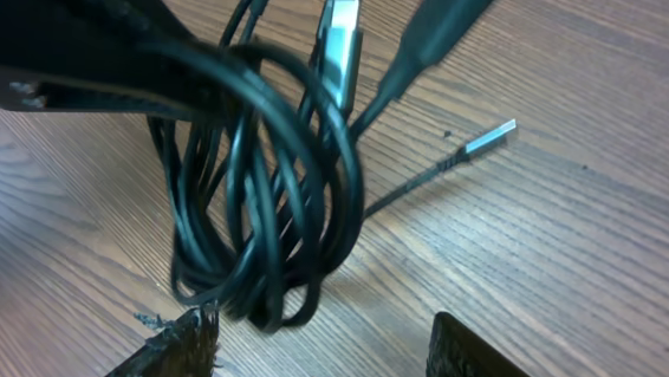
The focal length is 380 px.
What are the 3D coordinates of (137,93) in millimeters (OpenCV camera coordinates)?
(-58, -28, 111)

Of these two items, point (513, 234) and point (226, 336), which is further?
point (226, 336)

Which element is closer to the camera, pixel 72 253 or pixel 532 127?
pixel 532 127

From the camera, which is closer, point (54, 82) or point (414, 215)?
point (54, 82)

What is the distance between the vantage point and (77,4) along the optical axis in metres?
0.10

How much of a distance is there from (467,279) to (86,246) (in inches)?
12.73

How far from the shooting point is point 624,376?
0.802 ft

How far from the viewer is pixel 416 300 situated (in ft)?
0.91

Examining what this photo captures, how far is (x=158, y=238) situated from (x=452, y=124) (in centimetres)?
26.1

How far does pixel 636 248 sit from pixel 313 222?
0.869 feet

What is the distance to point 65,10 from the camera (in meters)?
0.09

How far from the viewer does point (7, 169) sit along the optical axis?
373 mm

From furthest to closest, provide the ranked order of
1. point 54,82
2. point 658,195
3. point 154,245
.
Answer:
point 154,245 > point 658,195 > point 54,82

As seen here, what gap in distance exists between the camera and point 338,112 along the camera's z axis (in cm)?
9.4

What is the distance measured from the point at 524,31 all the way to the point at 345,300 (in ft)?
0.84

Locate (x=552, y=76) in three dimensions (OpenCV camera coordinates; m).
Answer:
(0.168, -0.086, 0.296)

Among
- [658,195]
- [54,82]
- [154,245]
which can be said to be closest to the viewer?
[54,82]

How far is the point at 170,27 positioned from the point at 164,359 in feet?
0.30

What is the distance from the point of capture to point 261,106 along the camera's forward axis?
9.3 cm

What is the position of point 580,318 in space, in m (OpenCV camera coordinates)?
(0.164, 0.087, 0.256)

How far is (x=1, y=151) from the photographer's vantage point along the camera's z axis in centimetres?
38.0

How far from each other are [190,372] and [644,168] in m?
0.32

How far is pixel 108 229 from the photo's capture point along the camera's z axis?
0.34m
